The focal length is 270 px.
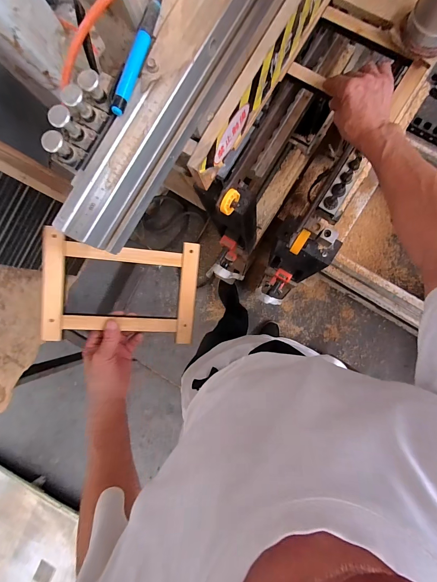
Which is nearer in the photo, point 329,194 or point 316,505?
point 316,505

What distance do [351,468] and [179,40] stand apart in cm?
39.7

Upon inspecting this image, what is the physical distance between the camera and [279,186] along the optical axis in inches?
38.96

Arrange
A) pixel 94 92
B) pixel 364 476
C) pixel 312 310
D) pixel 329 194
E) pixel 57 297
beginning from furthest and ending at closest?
pixel 312 310 > pixel 329 194 > pixel 57 297 > pixel 94 92 > pixel 364 476

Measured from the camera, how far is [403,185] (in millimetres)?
365

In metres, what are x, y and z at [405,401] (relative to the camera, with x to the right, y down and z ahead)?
(0.161, 0.095, 0.225)

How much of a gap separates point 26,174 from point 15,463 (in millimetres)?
2009

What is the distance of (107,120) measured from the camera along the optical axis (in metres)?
0.276

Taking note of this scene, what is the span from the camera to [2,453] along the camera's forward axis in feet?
6.126

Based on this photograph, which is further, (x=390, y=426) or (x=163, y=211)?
(x=163, y=211)

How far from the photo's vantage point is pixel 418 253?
13.33 inches

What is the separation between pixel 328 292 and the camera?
1.471 m

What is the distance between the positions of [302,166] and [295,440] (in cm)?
103.0

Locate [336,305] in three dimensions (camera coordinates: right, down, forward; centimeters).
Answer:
(65.7, 7.7, 147.7)

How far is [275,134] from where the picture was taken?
2.132 ft

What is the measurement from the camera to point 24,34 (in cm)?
65.9

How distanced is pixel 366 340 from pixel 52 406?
6.500 ft

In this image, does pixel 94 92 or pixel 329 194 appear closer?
pixel 94 92

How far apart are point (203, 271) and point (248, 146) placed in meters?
1.052

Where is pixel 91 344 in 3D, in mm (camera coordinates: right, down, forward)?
(-213, 91, 474)

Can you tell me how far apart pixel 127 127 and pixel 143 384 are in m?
1.529

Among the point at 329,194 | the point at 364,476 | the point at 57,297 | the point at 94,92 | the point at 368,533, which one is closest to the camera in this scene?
the point at 368,533

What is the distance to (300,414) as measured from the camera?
0.823 ft
